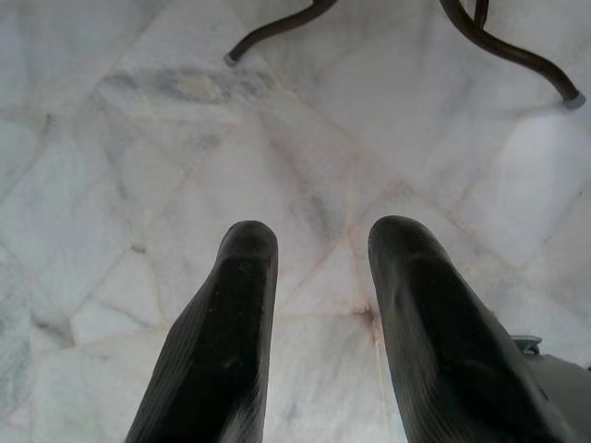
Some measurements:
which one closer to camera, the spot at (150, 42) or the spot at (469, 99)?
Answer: the spot at (469, 99)
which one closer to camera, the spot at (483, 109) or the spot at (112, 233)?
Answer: the spot at (483, 109)
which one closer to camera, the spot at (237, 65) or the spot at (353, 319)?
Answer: the spot at (353, 319)
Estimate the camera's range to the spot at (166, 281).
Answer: ~72.2 cm
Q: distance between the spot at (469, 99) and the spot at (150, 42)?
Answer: ~68.1 cm
